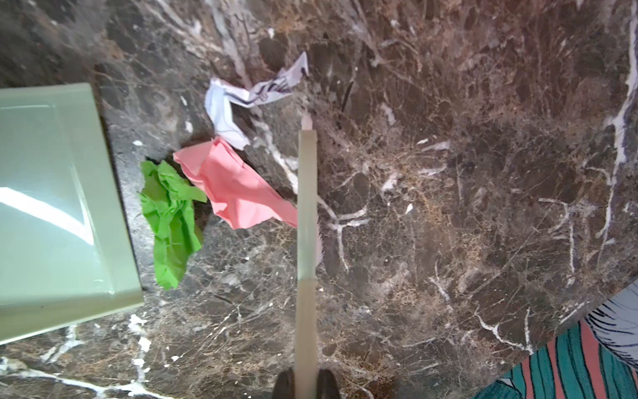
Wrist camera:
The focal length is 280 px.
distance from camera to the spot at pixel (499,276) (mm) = 304
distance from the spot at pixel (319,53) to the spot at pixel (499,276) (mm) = 283
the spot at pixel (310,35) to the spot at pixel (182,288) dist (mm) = 178
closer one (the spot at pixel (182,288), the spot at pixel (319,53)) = spot at pixel (319,53)
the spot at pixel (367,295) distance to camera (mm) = 257
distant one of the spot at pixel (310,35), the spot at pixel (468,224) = spot at pixel (468,224)
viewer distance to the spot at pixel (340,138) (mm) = 189
